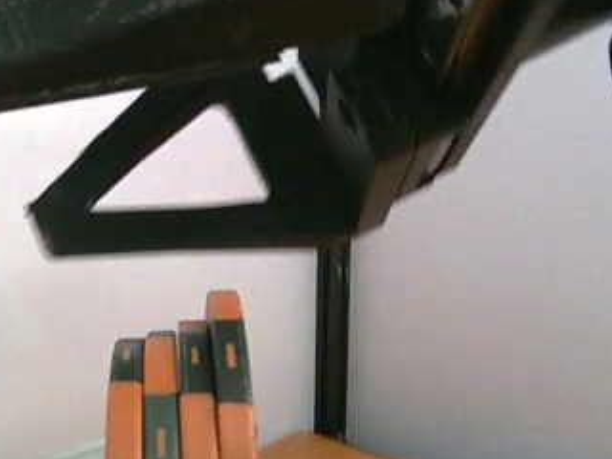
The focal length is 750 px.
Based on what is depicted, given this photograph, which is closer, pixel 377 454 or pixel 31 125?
pixel 31 125

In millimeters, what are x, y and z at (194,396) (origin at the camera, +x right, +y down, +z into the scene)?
(-12, 18, 77)

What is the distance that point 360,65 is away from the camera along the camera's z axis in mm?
143

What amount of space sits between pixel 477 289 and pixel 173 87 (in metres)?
0.672

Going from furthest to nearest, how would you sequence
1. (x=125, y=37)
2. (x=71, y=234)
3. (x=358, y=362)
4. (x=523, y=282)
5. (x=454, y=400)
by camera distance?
1. (x=358, y=362)
2. (x=454, y=400)
3. (x=523, y=282)
4. (x=71, y=234)
5. (x=125, y=37)

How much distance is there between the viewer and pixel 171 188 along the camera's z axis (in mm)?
702

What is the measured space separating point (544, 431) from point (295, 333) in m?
0.282

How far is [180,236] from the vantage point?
0.184 meters

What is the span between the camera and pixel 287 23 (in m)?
0.090

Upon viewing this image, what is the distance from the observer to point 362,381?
3.031 feet

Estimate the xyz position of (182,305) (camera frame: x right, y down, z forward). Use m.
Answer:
(-0.123, 0.075, 0.735)

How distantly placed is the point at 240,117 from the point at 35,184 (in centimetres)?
43.9

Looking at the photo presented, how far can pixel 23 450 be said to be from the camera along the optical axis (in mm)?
601

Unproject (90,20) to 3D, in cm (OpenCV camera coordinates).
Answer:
(-2.5, -2.5, 8.7)

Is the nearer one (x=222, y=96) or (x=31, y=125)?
(x=222, y=96)

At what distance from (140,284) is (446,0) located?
0.600m

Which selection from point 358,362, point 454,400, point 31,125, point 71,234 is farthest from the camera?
point 358,362

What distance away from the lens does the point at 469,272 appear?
2.702ft

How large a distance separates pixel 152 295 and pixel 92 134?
0.546 ft

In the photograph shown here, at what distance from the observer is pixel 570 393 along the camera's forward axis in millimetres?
777

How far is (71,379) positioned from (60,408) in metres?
0.027

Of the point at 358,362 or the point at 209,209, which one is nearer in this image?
the point at 209,209

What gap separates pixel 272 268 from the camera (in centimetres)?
84.5
